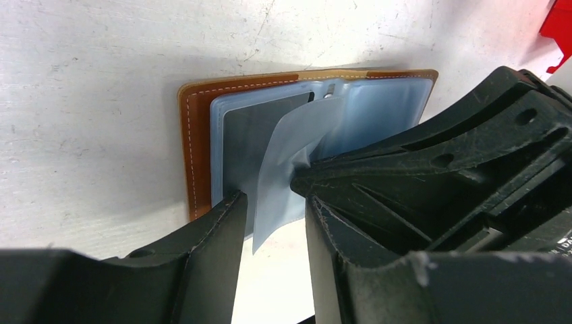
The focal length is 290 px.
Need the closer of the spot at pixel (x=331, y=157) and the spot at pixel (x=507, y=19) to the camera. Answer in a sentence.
The closer one is the spot at pixel (x=331, y=157).
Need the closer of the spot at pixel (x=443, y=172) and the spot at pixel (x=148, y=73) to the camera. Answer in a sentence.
The closer one is the spot at pixel (x=148, y=73).
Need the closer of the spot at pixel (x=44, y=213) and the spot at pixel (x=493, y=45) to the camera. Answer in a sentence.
The closer one is the spot at pixel (x=44, y=213).
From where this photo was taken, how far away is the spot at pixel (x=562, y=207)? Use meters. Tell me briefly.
Somewhere near 0.112 meters.
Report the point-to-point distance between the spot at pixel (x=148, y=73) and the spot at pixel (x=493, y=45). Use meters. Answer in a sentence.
I'd say 0.256 meters.
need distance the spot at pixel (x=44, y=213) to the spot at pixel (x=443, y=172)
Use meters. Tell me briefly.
Best guess: 0.165 meters.
